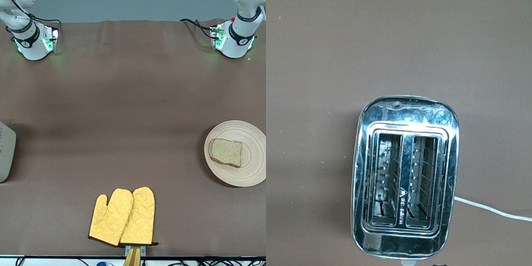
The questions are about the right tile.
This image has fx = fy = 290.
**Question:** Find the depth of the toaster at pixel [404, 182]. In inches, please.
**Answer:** Approx. 16.9 in

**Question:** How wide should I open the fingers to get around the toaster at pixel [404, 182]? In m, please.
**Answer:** Approx. 0.158 m

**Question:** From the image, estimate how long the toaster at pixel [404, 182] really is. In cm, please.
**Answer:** Approx. 24.8 cm

